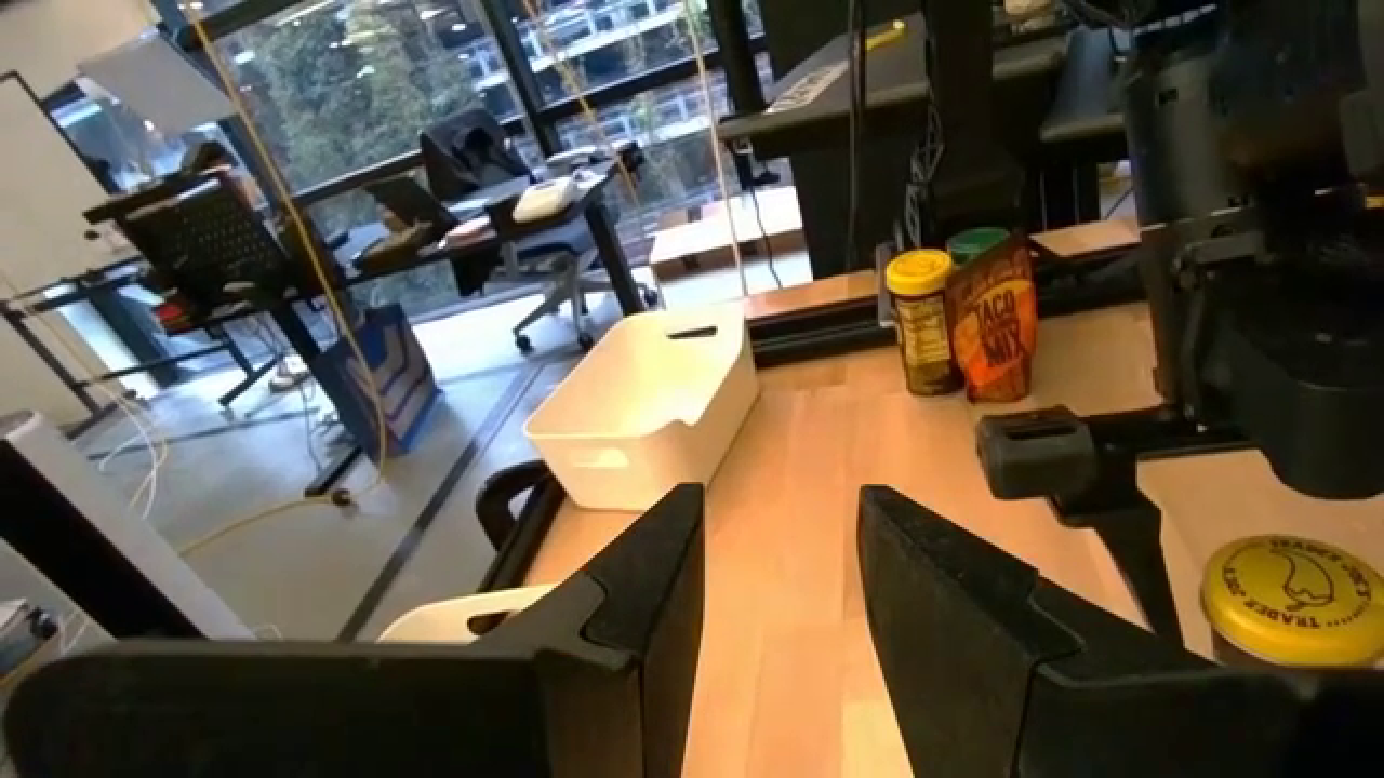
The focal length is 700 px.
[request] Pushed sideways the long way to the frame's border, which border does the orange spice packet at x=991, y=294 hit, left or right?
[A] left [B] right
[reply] [A]
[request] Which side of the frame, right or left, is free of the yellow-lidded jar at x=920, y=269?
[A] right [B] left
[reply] [B]
